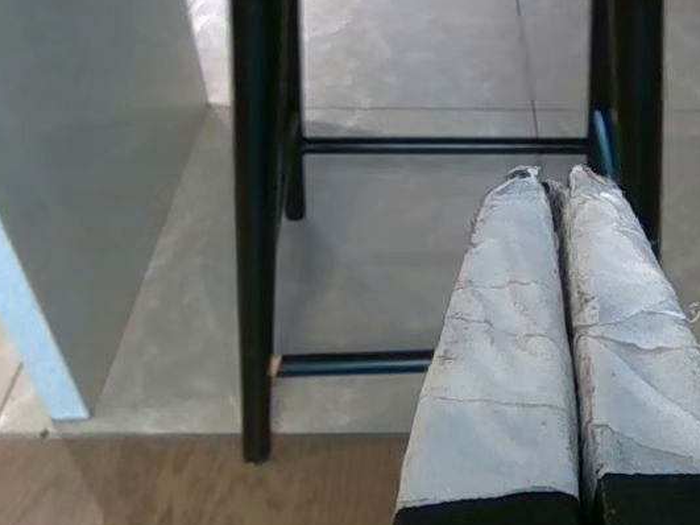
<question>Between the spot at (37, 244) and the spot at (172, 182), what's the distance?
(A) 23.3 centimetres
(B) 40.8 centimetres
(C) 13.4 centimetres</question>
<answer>B</answer>
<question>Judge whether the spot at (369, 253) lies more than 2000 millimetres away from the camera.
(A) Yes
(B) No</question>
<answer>B</answer>
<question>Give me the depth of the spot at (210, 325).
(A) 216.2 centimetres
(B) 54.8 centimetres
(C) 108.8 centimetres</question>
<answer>C</answer>
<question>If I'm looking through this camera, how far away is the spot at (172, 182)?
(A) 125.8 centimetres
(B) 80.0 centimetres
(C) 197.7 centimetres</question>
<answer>A</answer>
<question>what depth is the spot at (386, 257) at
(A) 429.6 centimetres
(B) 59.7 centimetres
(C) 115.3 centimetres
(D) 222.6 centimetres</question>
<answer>C</answer>
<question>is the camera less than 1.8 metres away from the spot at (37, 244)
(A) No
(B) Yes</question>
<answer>B</answer>
